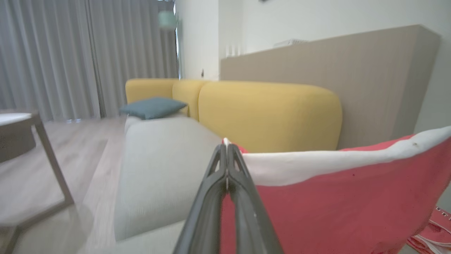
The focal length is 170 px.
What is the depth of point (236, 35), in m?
1.812
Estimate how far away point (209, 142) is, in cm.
96.8
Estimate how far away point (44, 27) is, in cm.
241.3
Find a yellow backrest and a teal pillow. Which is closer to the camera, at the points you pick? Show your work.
Yellow backrest: pixel (273, 116), depth ~ 70.9 cm
Teal pillow: pixel (155, 108), depth ~ 155.1 cm
Compare the depths: 70.9 < 155.1
Answer: yellow backrest
